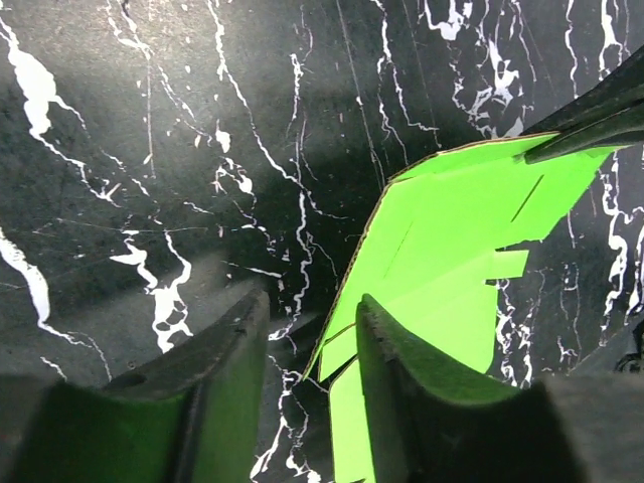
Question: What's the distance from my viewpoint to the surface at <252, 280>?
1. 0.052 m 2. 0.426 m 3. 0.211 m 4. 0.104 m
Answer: 3.

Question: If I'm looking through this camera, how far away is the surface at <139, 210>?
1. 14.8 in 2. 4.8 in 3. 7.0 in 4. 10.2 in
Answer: 3.

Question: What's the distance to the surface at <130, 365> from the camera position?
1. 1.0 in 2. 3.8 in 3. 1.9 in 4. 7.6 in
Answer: 4.

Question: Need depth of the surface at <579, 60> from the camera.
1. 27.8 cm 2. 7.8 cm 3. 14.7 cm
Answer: 1.

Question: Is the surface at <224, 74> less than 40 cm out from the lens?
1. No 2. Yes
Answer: 2.

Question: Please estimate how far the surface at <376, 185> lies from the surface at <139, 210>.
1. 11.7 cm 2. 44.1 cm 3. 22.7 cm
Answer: 1.

